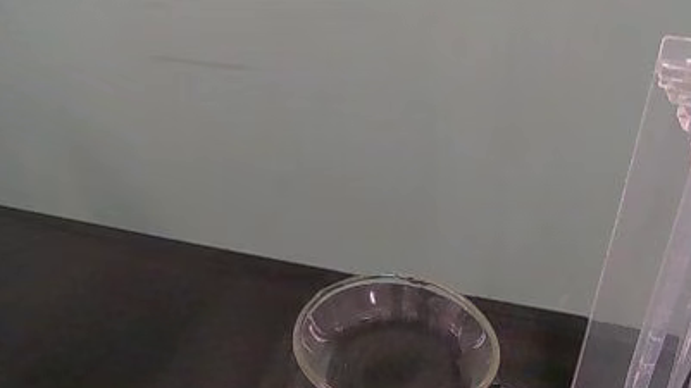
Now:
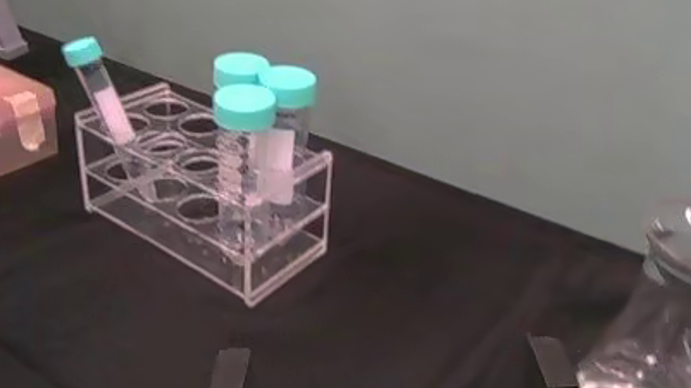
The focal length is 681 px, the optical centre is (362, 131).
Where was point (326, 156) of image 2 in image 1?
out of view
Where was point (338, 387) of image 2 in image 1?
out of view
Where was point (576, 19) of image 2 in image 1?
[322, 15]
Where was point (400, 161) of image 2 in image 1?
[164, 199]
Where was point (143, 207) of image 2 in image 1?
out of view
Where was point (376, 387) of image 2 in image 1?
out of view
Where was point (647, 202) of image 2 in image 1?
[429, 200]
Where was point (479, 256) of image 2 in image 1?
[204, 334]
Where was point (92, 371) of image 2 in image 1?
out of view
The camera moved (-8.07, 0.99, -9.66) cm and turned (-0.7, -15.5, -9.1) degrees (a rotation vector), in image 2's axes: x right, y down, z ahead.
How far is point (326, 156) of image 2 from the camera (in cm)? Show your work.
Same point in image 1: out of view, so can't triangulate
Depth ~ 42.2 cm
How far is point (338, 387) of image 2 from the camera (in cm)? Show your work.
Same point in image 1: out of view, so can't triangulate
Depth ~ 35.4 cm
